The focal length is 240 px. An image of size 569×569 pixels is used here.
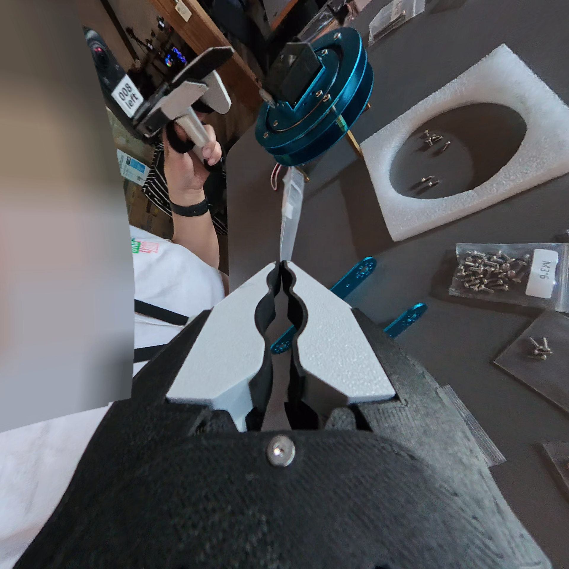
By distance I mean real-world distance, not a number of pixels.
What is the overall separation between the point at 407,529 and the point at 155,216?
10.957 feet

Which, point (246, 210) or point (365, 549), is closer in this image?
point (365, 549)

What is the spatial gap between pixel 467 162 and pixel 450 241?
6.6cm

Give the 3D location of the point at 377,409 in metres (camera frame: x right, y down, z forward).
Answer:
(0.024, 0.032, 0.062)

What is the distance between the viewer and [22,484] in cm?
18.5

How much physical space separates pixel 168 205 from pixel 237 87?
2.151 m

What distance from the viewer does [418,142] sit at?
216 mm

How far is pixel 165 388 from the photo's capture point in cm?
6.7

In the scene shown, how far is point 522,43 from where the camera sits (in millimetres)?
185

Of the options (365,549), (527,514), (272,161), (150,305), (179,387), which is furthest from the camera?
(272,161)

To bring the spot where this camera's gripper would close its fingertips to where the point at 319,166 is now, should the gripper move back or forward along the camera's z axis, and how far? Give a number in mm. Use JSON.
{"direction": "forward", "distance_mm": 139}

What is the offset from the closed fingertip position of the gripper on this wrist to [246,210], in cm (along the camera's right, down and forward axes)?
(-5.7, -10.0, 21.5)

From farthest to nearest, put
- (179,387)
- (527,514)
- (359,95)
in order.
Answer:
(359,95)
(527,514)
(179,387)

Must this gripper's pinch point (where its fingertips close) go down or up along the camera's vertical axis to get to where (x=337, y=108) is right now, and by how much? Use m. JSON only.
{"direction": "up", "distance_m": 0.137}

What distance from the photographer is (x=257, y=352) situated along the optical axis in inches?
3.04

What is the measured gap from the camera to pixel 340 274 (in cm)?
22.9

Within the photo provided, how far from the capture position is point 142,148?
10.438 ft

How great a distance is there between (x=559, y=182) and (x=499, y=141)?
0.170ft

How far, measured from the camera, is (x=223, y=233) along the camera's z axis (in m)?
1.923

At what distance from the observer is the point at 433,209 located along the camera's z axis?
0.178m

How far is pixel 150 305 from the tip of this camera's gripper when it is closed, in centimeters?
20.7

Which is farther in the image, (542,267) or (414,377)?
(542,267)

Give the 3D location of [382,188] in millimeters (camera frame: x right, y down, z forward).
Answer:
(86, -85, 211)

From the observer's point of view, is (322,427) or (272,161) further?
(272,161)

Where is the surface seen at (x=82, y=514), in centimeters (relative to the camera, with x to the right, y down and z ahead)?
(-3.8, 4.3, 4.5)

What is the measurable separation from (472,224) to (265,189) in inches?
10.39

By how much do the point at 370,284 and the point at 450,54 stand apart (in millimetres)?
228
